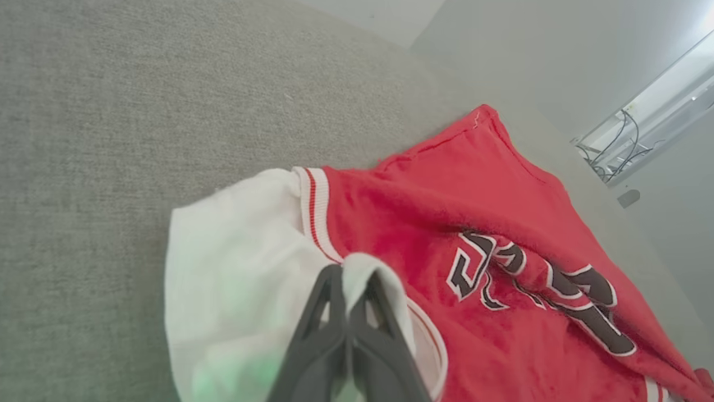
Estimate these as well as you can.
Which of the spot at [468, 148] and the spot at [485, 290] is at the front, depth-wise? spot at [485, 290]
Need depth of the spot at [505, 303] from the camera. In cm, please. 21.7
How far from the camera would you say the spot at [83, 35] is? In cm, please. 17.3
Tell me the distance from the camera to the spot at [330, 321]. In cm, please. 8.0
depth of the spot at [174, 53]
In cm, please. 19.5
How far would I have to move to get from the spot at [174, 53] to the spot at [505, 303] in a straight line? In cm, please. 21.2
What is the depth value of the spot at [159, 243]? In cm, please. 14.0
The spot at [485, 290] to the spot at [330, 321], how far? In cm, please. 15.0
